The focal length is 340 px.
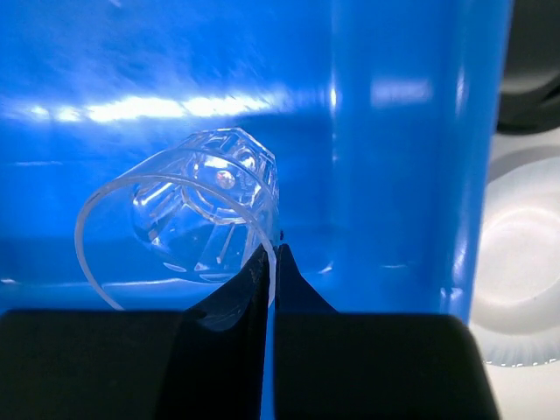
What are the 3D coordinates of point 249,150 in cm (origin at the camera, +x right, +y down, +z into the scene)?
(-2.8, -4.3, 25.7)

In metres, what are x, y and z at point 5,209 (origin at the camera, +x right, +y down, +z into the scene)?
(-0.230, 0.002, 0.276)

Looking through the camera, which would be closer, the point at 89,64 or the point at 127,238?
the point at 89,64

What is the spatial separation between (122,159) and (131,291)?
115mm

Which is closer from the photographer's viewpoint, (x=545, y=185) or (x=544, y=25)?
(x=544, y=25)

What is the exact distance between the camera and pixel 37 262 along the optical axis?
0.958 ft

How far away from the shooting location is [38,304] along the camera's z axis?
0.293 metres

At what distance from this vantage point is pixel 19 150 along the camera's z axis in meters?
0.261

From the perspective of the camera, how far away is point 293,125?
0.258 metres

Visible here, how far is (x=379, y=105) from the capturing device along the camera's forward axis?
0.797ft

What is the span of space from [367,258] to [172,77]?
0.663ft

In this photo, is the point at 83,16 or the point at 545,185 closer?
the point at 83,16

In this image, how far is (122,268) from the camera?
294mm

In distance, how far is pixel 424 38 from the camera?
0.224 metres

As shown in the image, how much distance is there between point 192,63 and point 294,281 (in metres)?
0.201

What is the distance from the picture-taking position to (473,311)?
1.001 ft

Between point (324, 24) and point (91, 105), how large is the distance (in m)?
0.178
